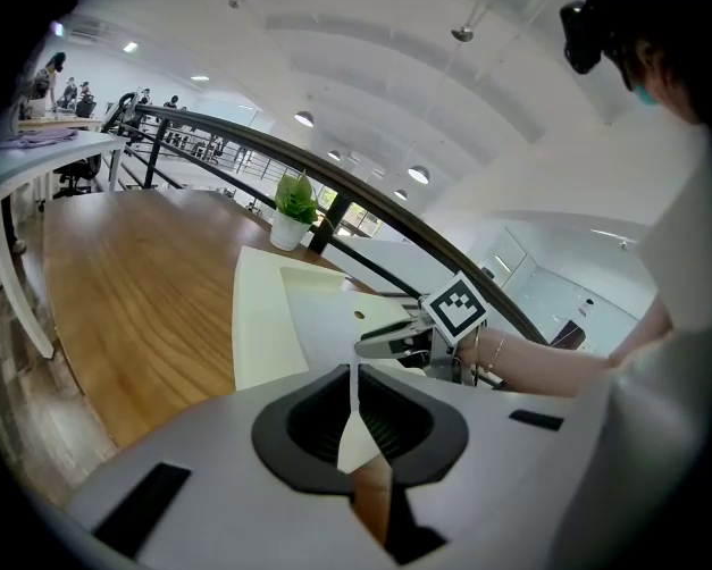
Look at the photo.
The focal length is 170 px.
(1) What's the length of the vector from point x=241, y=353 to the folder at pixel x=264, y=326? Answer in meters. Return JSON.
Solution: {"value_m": 0.039}
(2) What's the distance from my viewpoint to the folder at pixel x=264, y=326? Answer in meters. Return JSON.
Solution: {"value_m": 0.163}
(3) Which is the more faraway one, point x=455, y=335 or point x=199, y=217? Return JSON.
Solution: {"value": "point x=199, y=217"}
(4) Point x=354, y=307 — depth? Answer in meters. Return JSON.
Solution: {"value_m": 0.416}
